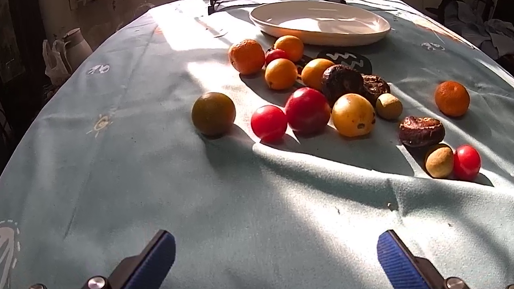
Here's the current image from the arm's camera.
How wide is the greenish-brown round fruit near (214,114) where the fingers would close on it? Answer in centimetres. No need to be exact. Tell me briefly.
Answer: 4 centimetres or so.
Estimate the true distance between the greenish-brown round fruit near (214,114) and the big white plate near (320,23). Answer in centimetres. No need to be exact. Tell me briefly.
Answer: I get 36 centimetres.
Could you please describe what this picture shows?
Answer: Assorted round fruits in red, orange, yellow and green, along with some dark brown wrinkled items, lie on a sunlit pale blue-green tablecloth near a white dish, with two gripper fingers at the bottom edge.
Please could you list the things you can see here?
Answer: There are red, orange, yellow and green round fruits, dark brown wrinkled items, a white dish, a tablecloth and two gripper fingers.
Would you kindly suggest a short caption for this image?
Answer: Colorful fruit on a sunlit table
